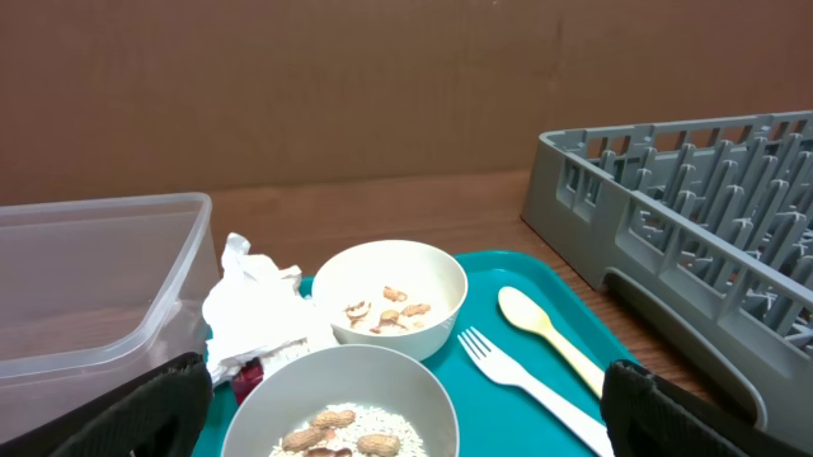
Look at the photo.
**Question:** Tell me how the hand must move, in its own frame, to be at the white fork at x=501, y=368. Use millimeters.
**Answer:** 68 mm to the right, 149 mm down, 152 mm forward

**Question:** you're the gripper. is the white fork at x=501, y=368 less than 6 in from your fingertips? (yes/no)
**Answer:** No

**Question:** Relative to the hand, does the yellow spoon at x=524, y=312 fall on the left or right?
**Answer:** Right

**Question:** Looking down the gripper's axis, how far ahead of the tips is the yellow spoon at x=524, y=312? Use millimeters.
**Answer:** Roughly 207 mm

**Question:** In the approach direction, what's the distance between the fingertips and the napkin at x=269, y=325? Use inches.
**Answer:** Roughly 5.7 in

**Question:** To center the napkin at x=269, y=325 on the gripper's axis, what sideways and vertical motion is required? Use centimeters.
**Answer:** 9.0 cm to the left, 10.3 cm down

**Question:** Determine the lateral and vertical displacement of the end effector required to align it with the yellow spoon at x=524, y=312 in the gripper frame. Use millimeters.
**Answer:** 97 mm to the right, 141 mm down

